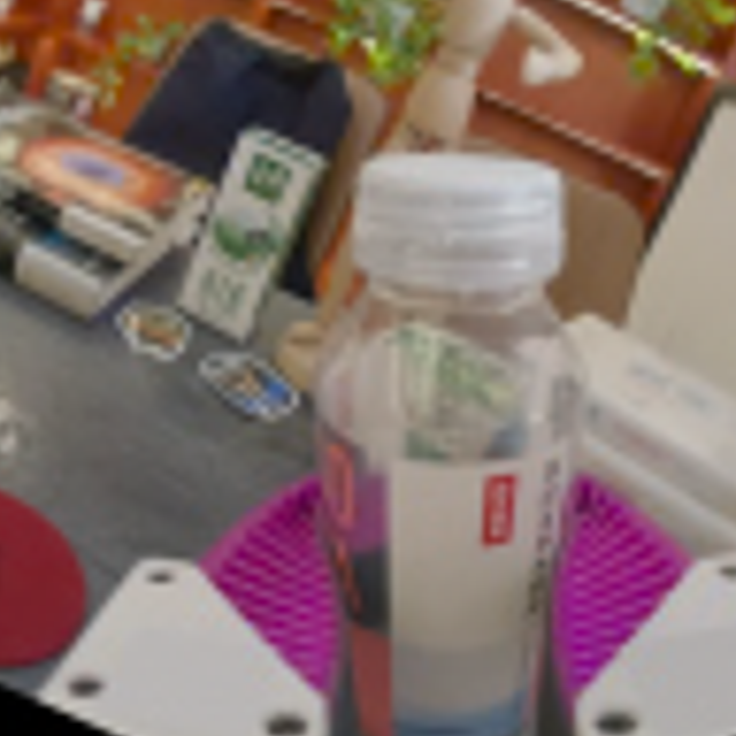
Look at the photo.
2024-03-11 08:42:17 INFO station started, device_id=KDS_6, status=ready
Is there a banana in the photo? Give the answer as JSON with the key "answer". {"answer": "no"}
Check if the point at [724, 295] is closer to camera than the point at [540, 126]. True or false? True
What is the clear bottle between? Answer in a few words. The purple gripper fingers
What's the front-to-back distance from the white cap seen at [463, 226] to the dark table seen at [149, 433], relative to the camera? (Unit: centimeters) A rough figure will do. 24
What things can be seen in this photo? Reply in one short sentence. There is a clear bottle, a green and white carton, boxes, two stickers, a wooden figure, some leaves and a purple and white gripper.
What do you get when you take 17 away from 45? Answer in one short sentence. Taking 17 away from 45 gives 28.
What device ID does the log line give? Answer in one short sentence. The device ID is KDS_6.
